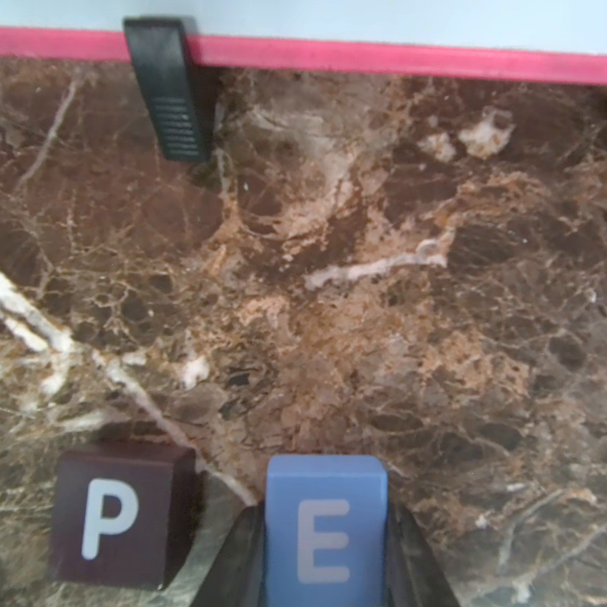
What's the camera's distance to the blue block seen at (325, 493)? Round it.
Answer:
9 cm
